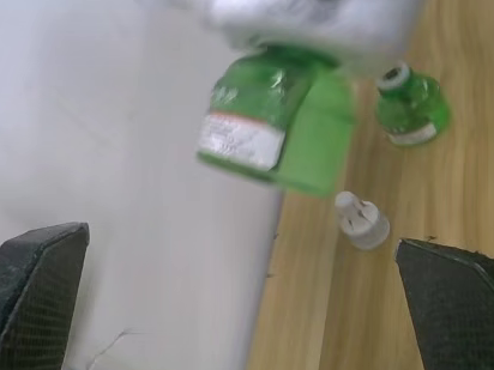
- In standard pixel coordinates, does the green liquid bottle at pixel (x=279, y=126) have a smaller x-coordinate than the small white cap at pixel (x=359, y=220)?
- yes
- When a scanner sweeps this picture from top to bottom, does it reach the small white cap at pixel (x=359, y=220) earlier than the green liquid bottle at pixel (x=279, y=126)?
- no
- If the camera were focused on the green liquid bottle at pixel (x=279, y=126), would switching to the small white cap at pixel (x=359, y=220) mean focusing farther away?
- yes
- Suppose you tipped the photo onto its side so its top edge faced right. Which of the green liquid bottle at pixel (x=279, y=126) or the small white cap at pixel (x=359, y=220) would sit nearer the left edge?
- the small white cap
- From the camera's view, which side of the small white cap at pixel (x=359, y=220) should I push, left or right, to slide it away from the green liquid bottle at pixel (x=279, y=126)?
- left
